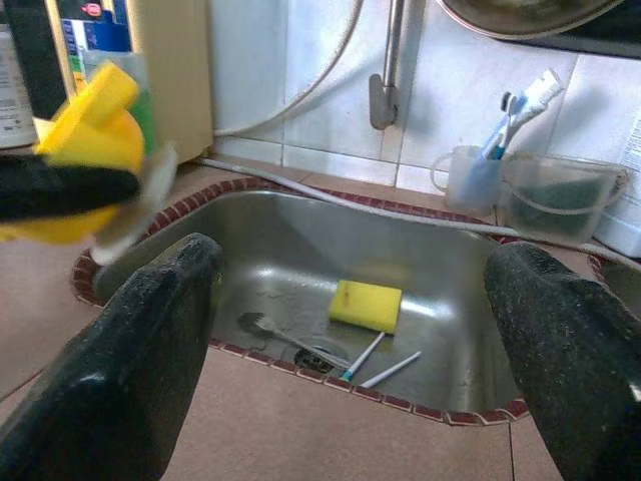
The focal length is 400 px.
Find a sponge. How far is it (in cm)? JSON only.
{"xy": [359, 305], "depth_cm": 56.9}
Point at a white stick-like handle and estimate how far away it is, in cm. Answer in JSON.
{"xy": [415, 356], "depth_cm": 52.1}
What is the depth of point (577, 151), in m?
0.52
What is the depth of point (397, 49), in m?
0.52
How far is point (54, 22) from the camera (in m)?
0.49
